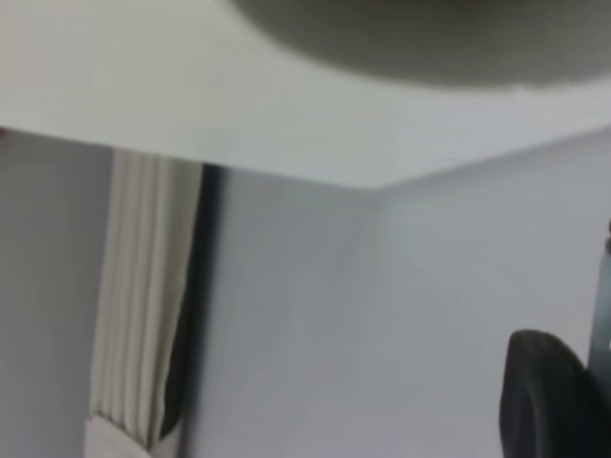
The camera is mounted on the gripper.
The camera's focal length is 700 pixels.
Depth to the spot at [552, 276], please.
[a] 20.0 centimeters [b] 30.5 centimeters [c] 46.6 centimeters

[c]

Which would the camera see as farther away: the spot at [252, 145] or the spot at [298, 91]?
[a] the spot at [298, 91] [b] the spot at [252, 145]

[b]

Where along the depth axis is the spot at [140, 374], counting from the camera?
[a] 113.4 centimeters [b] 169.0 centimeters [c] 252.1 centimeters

[a]

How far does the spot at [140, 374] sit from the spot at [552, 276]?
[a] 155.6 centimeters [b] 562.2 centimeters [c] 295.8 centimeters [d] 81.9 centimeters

[d]

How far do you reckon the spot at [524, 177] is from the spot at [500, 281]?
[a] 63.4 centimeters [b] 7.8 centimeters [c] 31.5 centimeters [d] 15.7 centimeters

[b]

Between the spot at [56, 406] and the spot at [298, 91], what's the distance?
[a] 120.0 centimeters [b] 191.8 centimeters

[a]

